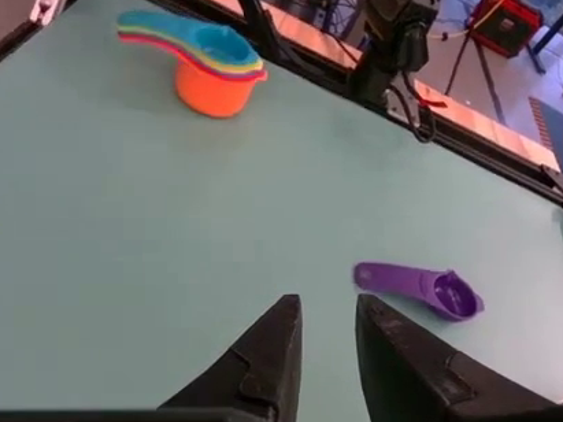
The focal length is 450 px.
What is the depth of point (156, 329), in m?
0.32
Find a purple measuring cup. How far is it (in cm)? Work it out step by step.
Location: (437, 287)
Edge pixels: (365, 263), (483, 308)
Size in the image = √((483 − 365)² + (308 − 263)²) = 126 px
Actual size ≈ 12.6 cm
Distance from the camera = focal length × actual size ÷ size in the image = 450 × 12.6 ÷ 126 = 45.0 cm
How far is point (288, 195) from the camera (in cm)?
45.4
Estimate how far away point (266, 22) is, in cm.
55.2
